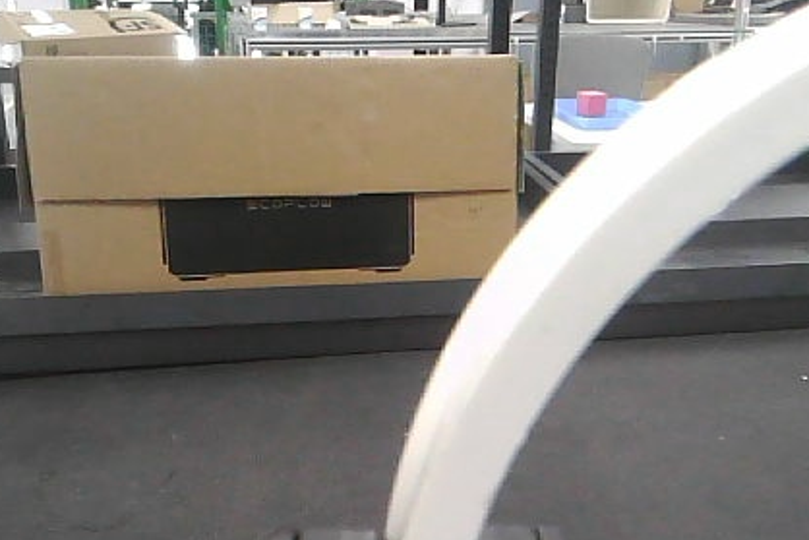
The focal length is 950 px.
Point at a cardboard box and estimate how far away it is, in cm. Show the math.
Location: (202, 173)
Opposite edges: (32, 176), (518, 173)
Span in the image = √((518 − 32)² + (176 − 173)²) = 486 px
Real span ≈ 44.8 cm
Depth = focal length × real span ÷ span in the image = 950 × 44.8 ÷ 486 = 87.6 cm
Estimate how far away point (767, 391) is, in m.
0.883
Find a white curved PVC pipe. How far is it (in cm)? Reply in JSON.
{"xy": [749, 109], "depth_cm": 8.2}
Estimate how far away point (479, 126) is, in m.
0.914
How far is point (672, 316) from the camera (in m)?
0.991
